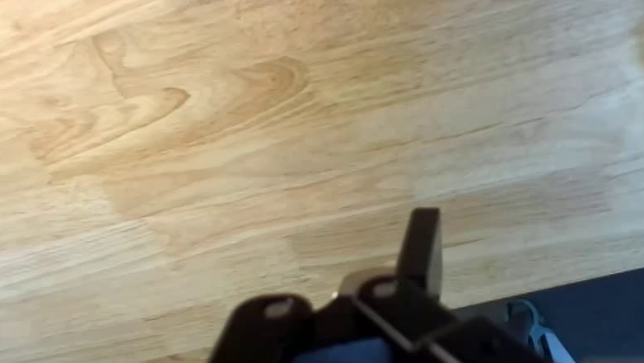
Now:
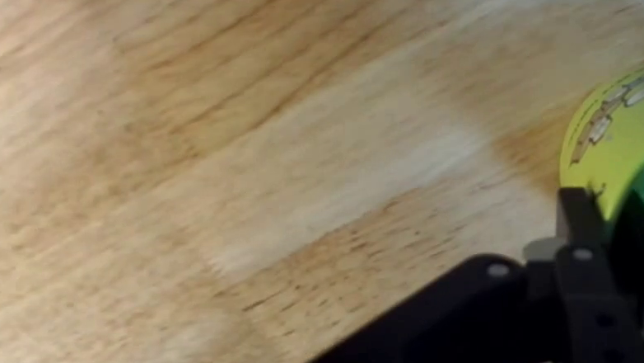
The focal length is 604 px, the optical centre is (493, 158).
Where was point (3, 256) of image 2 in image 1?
out of view
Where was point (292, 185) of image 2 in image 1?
out of view
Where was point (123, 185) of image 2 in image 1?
out of view
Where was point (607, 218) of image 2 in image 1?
on the gripper
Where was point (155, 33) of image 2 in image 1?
out of view
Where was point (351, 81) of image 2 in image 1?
out of view
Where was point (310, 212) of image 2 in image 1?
out of view
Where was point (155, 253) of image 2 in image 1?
out of view
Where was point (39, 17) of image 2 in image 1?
out of view
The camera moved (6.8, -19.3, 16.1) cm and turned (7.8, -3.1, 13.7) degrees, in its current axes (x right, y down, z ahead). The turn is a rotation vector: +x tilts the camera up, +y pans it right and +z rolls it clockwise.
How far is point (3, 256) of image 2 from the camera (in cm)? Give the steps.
Match in image 1: out of view, so can't triangulate
Depth by eye ≈ 24.2 cm
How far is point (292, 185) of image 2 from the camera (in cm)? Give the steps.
Match in image 1: out of view, so can't triangulate
Depth by eye ≈ 24.0 cm
